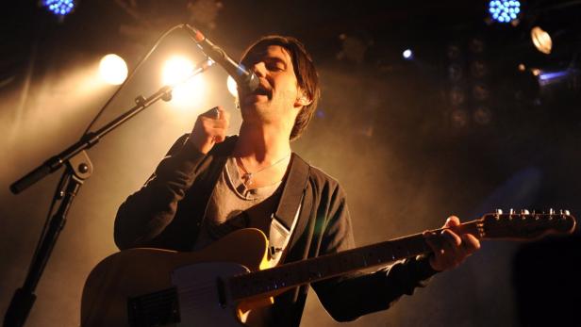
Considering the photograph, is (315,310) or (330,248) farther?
(315,310)

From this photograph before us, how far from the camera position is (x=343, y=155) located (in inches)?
193

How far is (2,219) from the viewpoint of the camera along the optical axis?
4.29 m

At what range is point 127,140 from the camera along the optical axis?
189 inches

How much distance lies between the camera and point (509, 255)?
13.7ft

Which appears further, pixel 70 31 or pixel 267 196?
pixel 70 31

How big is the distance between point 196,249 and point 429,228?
8.43 ft

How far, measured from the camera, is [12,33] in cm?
456

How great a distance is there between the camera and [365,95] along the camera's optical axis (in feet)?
16.8

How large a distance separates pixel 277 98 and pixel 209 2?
244 cm

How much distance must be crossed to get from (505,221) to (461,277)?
2094 mm

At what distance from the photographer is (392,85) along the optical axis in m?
5.10

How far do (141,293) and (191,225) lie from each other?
463 millimetres

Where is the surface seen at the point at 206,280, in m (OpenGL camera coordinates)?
(-0.38, -0.52, -2.27)

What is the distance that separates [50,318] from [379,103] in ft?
11.6

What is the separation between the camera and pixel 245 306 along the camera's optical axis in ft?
7.50

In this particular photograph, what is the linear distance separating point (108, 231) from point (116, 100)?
1.28 metres

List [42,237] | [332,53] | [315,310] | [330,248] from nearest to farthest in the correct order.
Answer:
[42,237], [330,248], [315,310], [332,53]

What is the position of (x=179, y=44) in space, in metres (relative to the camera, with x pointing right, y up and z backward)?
(-1.08, 1.16, -4.96)

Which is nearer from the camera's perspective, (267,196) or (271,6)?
(267,196)

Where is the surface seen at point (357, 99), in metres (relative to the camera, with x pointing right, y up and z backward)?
(0.68, 0.65, -5.12)

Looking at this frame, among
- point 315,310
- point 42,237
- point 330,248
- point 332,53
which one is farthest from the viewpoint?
point 332,53

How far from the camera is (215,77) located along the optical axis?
5.08 meters
